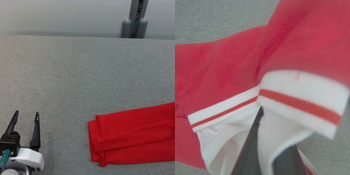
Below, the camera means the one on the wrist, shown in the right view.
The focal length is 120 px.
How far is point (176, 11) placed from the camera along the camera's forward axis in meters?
0.174

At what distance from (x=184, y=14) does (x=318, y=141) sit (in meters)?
0.256

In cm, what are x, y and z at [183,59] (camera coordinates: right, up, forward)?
(-10.5, 3.7, 16.1)

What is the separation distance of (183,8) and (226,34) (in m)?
0.078

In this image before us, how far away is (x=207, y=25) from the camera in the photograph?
0.564 ft

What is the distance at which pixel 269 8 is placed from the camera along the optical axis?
0.595ft

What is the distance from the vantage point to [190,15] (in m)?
0.174

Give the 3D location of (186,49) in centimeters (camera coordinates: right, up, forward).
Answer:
(-10.2, 5.0, 16.2)

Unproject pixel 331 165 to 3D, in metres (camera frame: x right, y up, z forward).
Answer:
(0.089, -0.100, 0.149)

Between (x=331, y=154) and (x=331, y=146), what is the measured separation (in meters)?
0.010

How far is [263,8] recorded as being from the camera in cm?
18.1

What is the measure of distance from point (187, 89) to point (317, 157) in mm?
188

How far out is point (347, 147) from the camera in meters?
0.152

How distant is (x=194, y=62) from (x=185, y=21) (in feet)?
0.213

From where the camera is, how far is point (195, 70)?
160 mm

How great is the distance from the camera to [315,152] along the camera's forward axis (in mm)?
150

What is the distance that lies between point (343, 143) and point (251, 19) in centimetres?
21.3

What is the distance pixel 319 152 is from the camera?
0.150m
